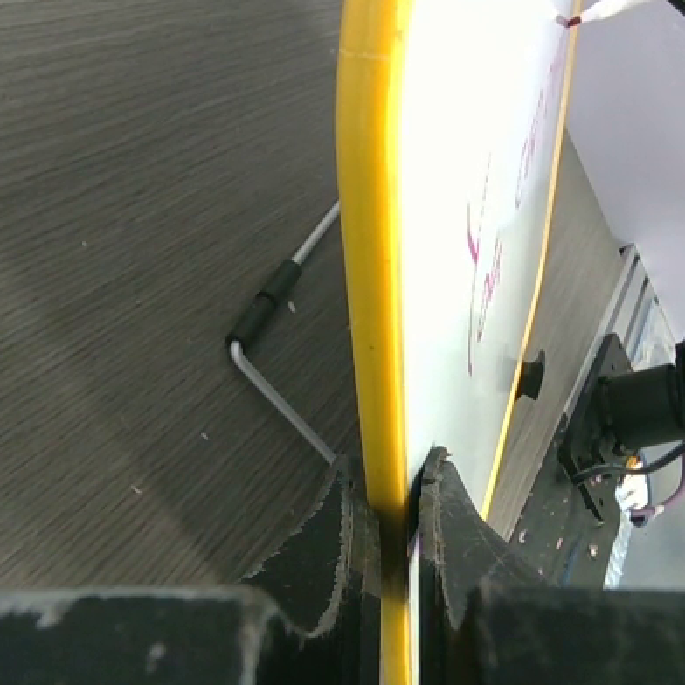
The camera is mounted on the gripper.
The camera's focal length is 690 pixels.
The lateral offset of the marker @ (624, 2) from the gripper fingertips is 0.101 meters right.
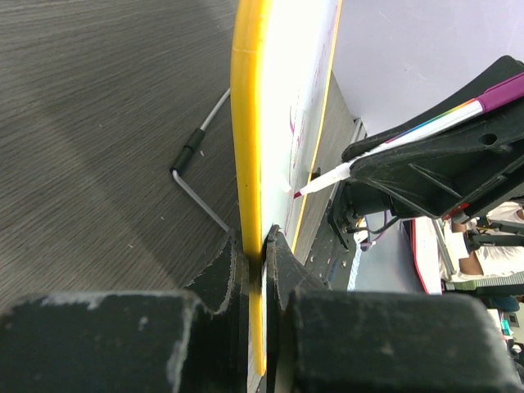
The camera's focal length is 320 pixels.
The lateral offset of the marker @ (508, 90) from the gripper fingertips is 0.148 meters right.
